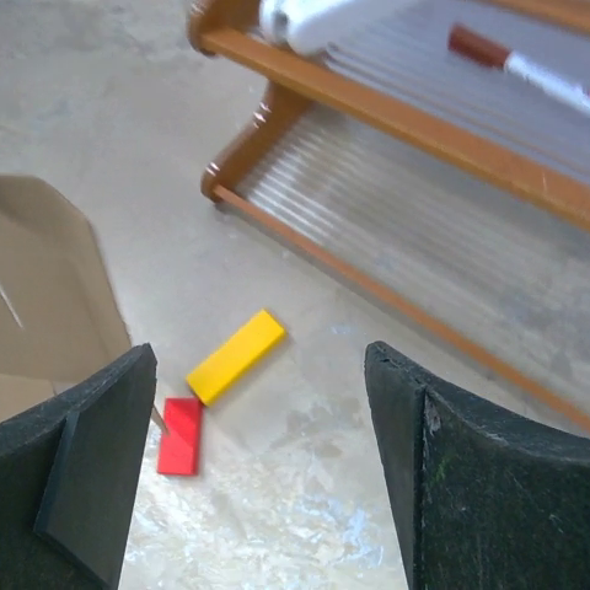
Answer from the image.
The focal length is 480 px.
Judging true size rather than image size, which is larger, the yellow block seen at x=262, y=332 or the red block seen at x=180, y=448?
The yellow block is physically larger.
